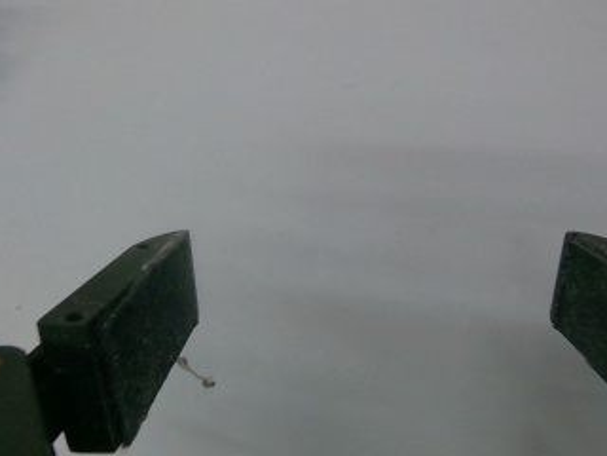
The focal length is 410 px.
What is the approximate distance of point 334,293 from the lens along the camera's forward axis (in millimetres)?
132

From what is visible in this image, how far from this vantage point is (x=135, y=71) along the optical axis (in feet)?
0.714

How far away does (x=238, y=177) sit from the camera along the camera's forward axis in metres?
0.165

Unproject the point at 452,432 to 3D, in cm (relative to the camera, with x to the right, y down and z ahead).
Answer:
(4.0, 5.4, 10.6)

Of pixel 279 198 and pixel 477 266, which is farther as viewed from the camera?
pixel 279 198

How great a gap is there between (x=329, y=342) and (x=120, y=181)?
114 mm

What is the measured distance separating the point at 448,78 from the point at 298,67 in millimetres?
67

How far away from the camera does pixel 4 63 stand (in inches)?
9.94

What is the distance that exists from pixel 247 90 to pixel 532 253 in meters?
0.137

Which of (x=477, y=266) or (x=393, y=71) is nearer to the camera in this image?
(x=477, y=266)

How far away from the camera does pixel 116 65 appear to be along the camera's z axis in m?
0.225

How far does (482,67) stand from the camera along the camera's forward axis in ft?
0.545

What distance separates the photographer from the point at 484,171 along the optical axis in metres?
0.142

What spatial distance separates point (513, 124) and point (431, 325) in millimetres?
85

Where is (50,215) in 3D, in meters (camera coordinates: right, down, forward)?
(-0.103, -0.005, 0.178)

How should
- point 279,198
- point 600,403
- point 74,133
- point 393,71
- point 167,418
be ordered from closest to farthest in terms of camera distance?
point 600,403 → point 167,418 → point 279,198 → point 393,71 → point 74,133

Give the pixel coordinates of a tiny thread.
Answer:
(203, 379)

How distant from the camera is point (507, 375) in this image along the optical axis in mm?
109
